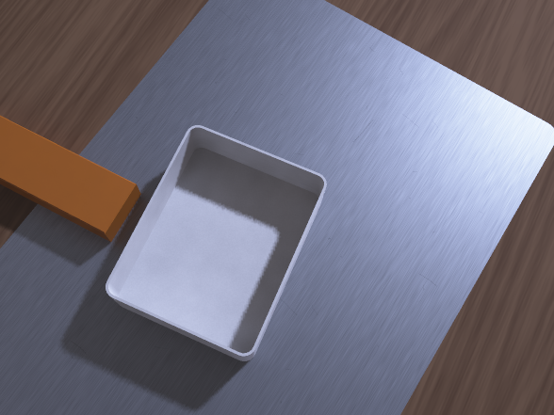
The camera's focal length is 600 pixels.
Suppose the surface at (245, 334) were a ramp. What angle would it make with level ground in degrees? 0 degrees
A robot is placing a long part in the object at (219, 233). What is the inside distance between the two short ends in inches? 4.5 inches
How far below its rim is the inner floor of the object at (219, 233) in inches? 1.1 inches
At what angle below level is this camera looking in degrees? 70 degrees
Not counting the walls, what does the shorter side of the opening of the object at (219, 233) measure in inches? 3.5 inches
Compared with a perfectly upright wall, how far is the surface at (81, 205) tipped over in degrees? 90 degrees
